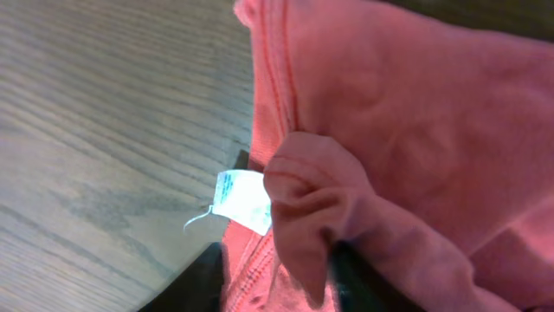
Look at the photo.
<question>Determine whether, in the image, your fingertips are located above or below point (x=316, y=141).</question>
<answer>Below.</answer>
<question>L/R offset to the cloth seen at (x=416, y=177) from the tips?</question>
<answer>Right 51 mm.</answer>
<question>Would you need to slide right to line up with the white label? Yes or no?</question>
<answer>No.</answer>
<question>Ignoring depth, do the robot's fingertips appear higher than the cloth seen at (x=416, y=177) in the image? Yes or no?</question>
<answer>No.</answer>
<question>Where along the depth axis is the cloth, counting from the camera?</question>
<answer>103 mm.</answer>
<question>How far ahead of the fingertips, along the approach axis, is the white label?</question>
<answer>39 mm.</answer>
